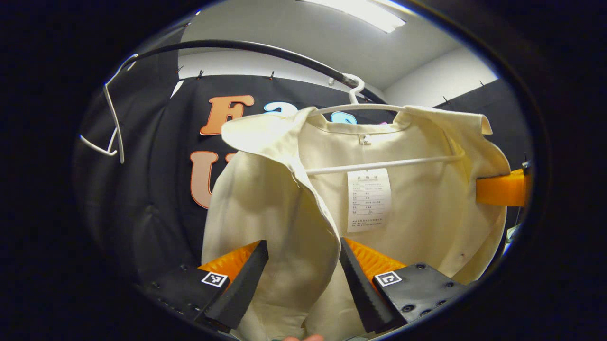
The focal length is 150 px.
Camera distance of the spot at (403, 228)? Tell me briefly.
Close to 15.6 centimeters.
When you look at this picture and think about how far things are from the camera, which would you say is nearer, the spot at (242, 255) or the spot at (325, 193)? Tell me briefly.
The closer one is the spot at (242, 255).
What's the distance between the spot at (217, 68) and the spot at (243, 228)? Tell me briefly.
Looks like 150.1 centimeters.
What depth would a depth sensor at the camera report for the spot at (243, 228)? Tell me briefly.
Looks like 14.9 centimeters.
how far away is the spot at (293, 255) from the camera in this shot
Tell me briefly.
Looks like 14.1 centimeters.
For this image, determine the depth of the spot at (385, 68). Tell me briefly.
It's 137.9 centimeters away.
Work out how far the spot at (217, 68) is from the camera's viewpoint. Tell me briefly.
Around 87.6 centimeters.
